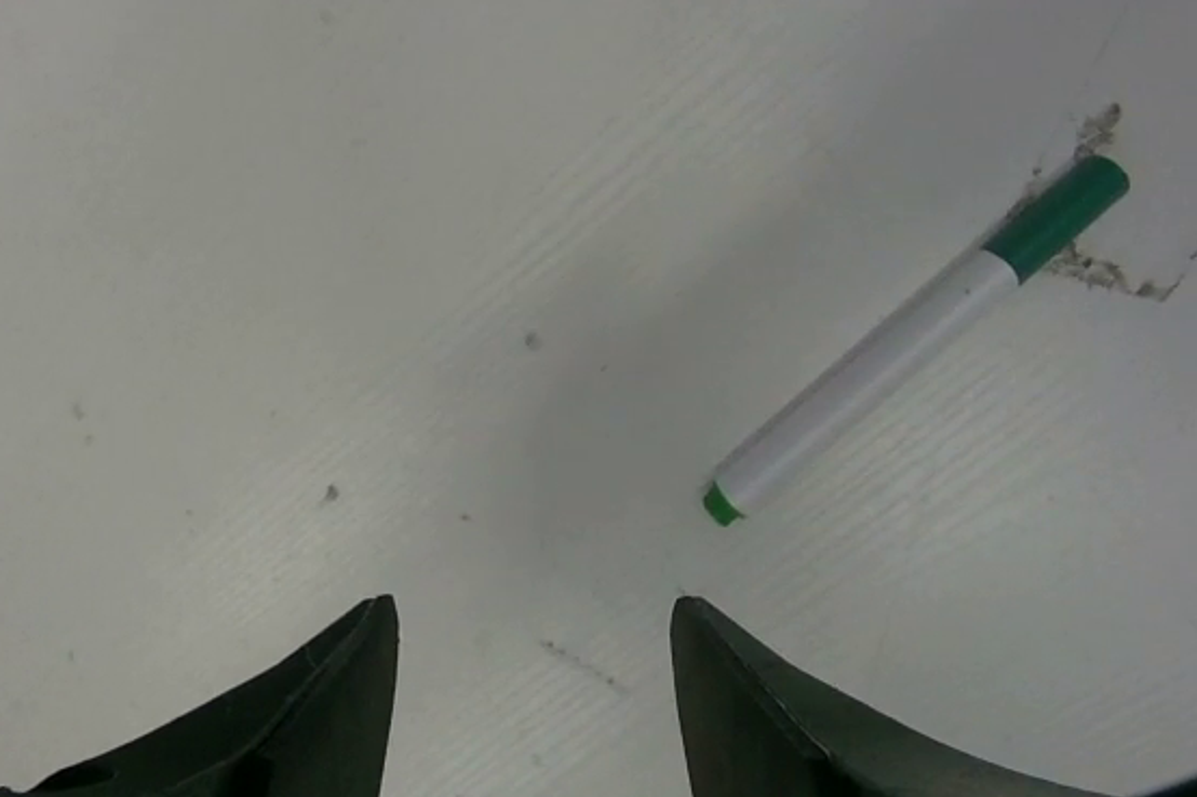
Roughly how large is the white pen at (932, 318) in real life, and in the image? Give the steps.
True size ≈ 12.5 cm
Edge pixels: (708, 509), (1115, 164)
Size in the image = √((1115 − 708)² + (509 − 164)²) = 534 px
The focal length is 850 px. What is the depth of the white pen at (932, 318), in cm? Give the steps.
Depth = focal length × true size ÷ size in the image = 850 × 12.5 ÷ 534 = 19.9 cm
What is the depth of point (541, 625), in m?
0.249
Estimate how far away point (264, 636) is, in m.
0.264
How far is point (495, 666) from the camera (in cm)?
25.5
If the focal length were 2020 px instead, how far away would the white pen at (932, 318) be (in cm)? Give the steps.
Depth = focal length × true size ÷ size in the image = 2020 × 12.5 ÷ 534 = 47.3 cm
